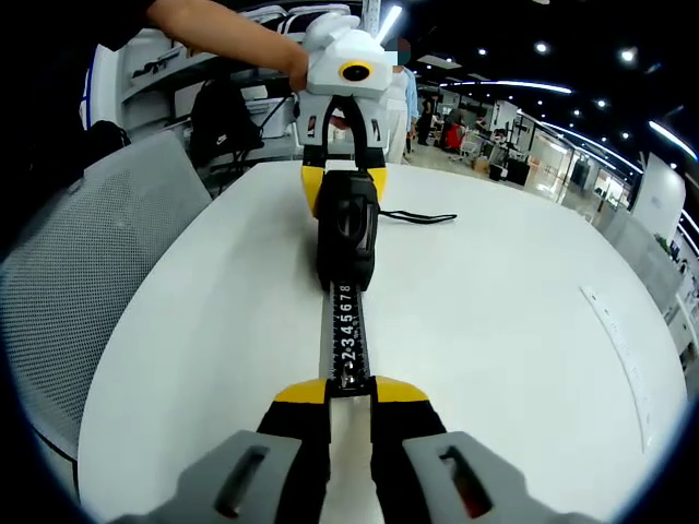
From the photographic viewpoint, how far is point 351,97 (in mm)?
183

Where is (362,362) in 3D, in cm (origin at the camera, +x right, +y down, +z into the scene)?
(0.4, 5.5, 12.7)

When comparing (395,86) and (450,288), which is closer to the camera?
(450,288)

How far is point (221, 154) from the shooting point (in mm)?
872

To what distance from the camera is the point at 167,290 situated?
176mm

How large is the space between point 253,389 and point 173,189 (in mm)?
322

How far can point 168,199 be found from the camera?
0.821ft

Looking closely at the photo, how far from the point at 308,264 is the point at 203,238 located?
15.2 cm

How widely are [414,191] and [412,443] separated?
0.41 m

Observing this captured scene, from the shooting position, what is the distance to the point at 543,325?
0.18 m

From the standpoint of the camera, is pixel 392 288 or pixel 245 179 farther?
pixel 245 179

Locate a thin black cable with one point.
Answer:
(415, 216)

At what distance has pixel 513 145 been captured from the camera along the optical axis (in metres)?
3.35

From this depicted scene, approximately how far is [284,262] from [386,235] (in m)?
0.12

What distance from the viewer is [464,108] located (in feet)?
13.74

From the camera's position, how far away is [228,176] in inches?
37.80

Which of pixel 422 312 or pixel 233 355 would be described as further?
pixel 422 312

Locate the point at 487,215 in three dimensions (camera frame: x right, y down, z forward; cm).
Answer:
(24.2, -9.8, 36.2)
